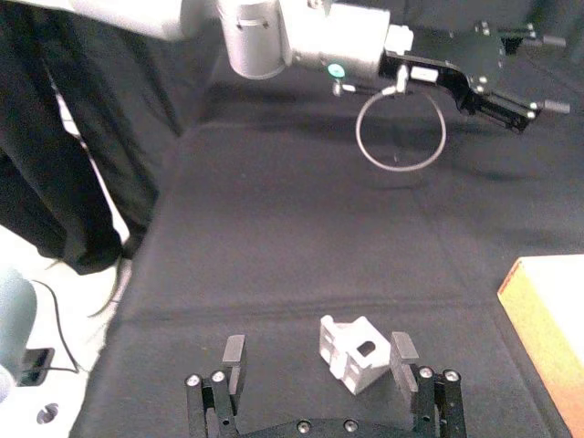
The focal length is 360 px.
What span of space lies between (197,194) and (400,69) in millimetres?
212

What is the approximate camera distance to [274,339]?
24.0 centimetres

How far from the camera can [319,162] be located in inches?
15.01

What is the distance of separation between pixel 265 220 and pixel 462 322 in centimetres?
17.4

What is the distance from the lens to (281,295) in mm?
265

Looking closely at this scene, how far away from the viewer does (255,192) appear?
1.146ft

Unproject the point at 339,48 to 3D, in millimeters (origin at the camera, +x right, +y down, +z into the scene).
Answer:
(40, -140, 293)

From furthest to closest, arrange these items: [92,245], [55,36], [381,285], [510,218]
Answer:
[92,245] → [55,36] → [510,218] → [381,285]

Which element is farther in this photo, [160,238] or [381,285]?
[160,238]

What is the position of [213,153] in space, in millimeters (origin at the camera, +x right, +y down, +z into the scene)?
(-86, -73, 395)

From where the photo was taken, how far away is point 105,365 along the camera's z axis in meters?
0.230

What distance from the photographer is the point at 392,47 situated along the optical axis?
0.945 ft

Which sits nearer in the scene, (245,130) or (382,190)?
(382,190)

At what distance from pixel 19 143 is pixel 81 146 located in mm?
181

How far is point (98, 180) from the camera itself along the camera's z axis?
1019mm

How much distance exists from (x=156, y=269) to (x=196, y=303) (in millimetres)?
49

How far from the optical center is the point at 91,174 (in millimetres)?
988

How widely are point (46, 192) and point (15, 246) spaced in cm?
56.6

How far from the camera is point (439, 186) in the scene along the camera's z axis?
1.156ft

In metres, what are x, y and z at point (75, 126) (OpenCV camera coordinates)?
(-0.556, -0.241, 0.916)

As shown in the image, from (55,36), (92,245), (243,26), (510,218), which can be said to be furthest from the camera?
(92,245)

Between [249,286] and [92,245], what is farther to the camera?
[92,245]

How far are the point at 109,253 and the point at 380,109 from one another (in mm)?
964
